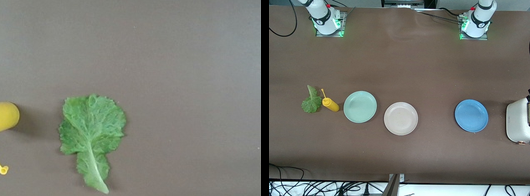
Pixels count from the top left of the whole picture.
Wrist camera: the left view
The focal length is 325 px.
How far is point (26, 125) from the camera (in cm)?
57.8
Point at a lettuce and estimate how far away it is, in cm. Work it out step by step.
Pixel: (90, 131)
Endpoints: (79, 172), (100, 95)
Apparent size = √((100 - 79)² + (172 - 95)²) = 80 px
Actual size ≈ 14.0 cm
Distance = focal length · actual size / apparent size = 325 · 14.0 / 80 = 56.9 cm
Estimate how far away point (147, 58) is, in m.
0.562
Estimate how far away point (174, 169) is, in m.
0.588
